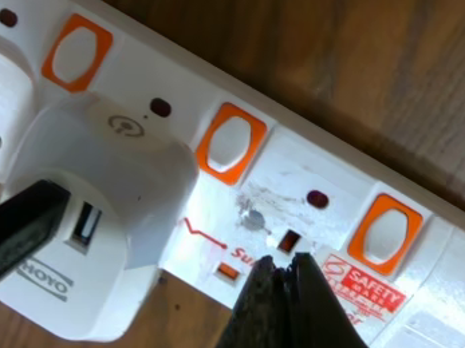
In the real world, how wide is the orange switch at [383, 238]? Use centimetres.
roughly 1.6 cm

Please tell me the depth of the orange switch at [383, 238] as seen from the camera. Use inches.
Maybe 5.2 in.

